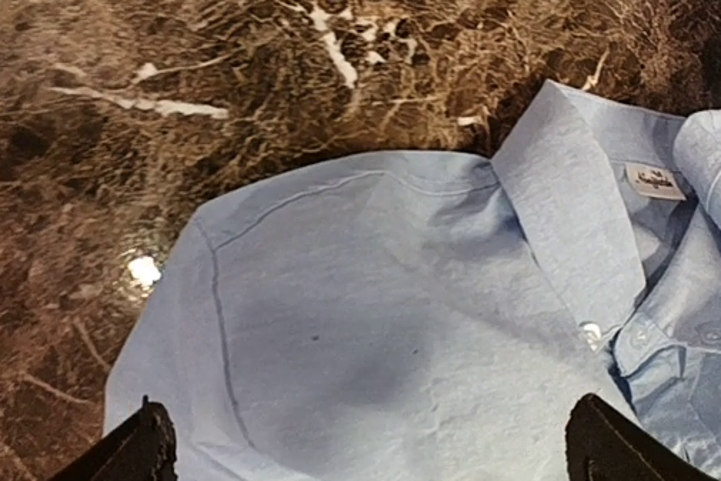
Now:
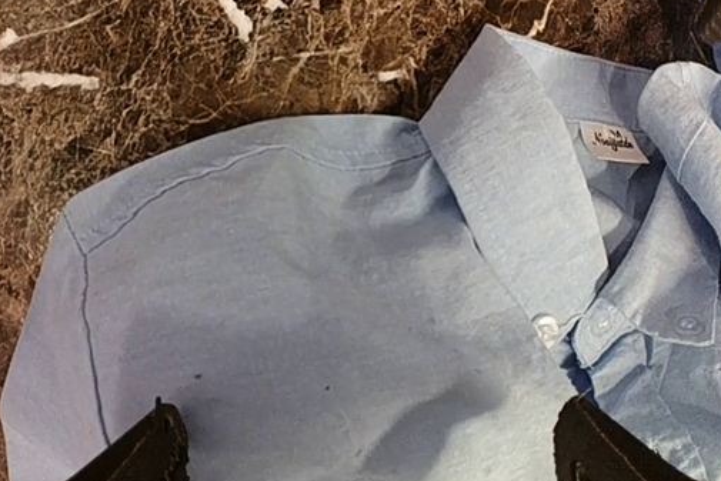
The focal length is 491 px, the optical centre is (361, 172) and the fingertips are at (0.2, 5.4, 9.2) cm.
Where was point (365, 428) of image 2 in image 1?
[441, 388]
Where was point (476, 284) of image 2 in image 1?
[532, 288]
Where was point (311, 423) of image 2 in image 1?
[401, 379]
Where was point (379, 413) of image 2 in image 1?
[453, 376]
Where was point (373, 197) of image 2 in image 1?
[452, 217]
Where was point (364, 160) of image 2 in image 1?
[446, 188]
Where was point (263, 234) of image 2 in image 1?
[371, 235]
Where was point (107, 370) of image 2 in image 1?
[236, 335]
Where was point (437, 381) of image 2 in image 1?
[499, 354]
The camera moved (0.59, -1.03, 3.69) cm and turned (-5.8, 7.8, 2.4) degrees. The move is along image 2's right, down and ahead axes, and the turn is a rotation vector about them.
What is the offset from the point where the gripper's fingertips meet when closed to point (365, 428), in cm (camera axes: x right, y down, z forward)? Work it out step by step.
Match in image 1: (441, 388)
Lens distortion: large, but it has little effect on this depth
Without the rotation = (441, 388) rotated by (5.8, -7.8, -2.4) degrees = (379, 327)
Shift in y = 327 - 428 = -101 px
Pixels from centre = 327 - 172 = 155 px
Depth = (focal length * move down - pixels from centre * move ahead) / shift = (491 * (-1.03) - 155 * 3.69) / (-101) = (-505.73 - 571.95) / (-101) = -1077.68 / (-101) = 10.7 cm
Right of the camera ~ 0.1 cm
Down from the camera ~ 6.1 cm
From the fingertips = (right, down, depth) - fingertips = (0.1, 6.1, 10.7) - (0.2, 5.4, 9.2) = (-0.1, 0.7, 1.5) cm
Between the fingers? maybe
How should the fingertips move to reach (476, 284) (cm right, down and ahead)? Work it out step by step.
Match in image 1: (532, 288)
Lens distortion: small
Without the rotation = (532, 288) rotated by (5.8, -7.8, -2.4) degrees = (461, 228)
Shift in y = 228 - 284 = -56 px
Pixels from centre = 228 - 172 = 56 px
Depth = (focal length * move down - pixels from centre * move ahead) / shift = (491 * (-1.03) - 56 * 3.69) / (-56) = (-505.73 - 206.64) / (-56) = -712.37 / (-56) = 12.7 cm
Right of the camera ~ 3.1 cm
Down from the camera ~ 3.0 cm
From the fingertips = (right, down, depth) - fingertips = (3.1, 3.0, 12.7) - (0.2, 5.4, 9.2) = (2.9, -2.4, 3.5) cm
Between the fingers? no
